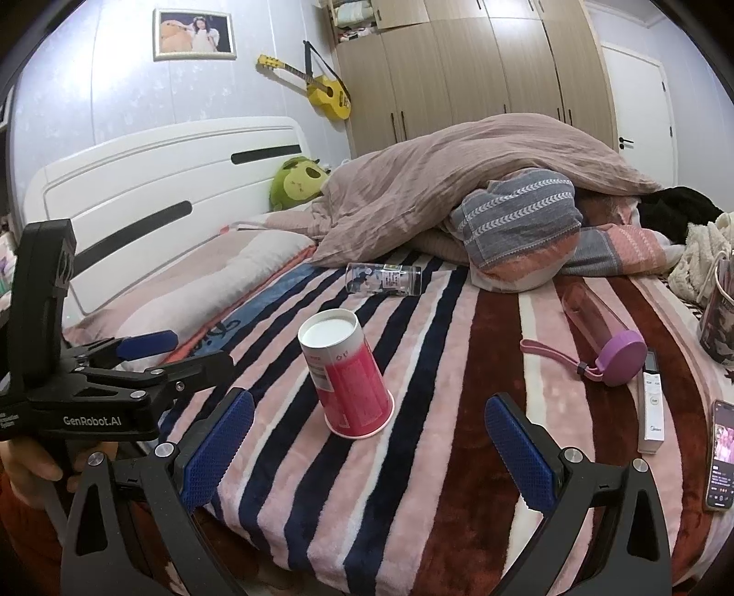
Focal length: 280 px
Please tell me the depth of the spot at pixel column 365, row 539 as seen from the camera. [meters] Around 0.190 meters
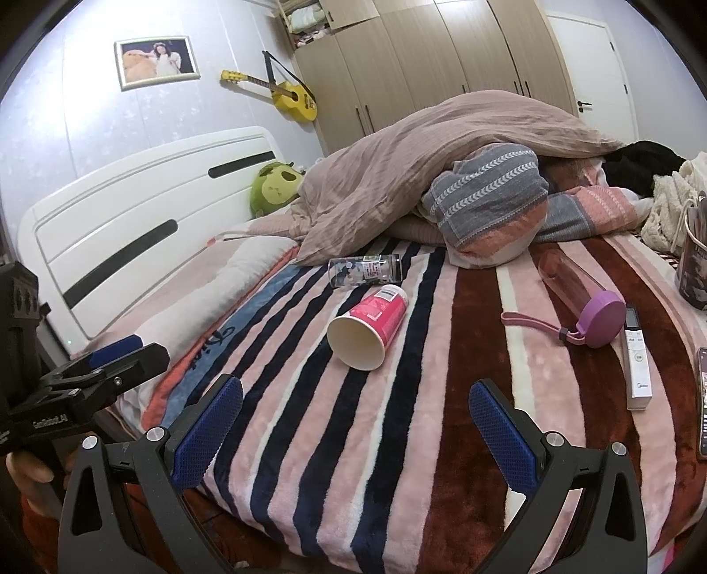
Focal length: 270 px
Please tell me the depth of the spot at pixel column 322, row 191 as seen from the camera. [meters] Around 0.846 meters
